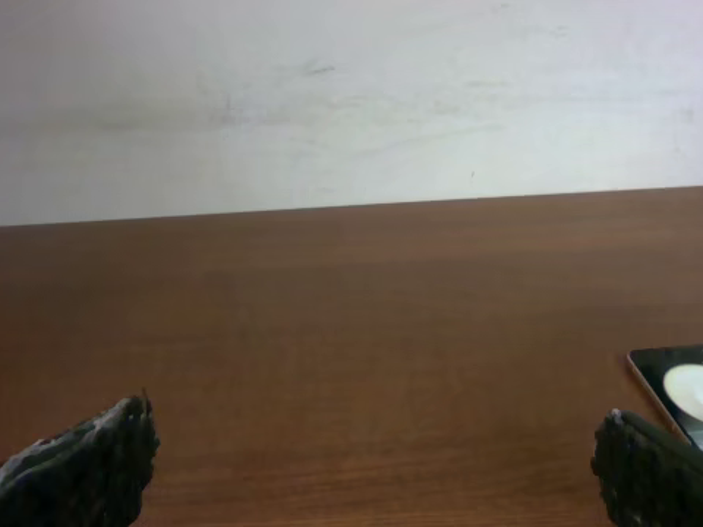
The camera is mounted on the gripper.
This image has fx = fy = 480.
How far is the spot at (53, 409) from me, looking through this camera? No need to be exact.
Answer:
I'd estimate 14 in.
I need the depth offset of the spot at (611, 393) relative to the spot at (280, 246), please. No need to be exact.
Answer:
I'd say -9 in.
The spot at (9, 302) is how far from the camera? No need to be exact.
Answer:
Somewhere near 19 in.
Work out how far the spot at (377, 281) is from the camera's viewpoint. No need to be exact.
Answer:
Looks like 18 in.
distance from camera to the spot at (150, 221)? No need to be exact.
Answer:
I'd say 25 in.
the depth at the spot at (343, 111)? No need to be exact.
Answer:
That's 22 in.
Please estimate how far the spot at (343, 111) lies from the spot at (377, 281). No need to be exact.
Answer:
I'd say 9 in.
